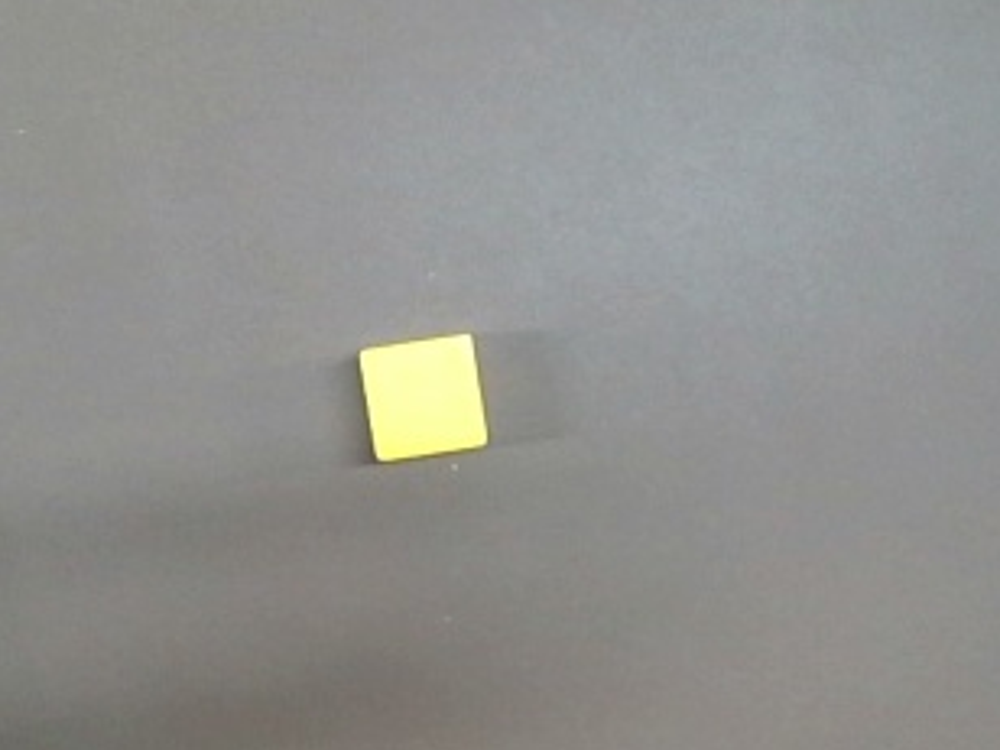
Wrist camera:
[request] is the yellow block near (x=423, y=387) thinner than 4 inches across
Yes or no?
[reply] yes
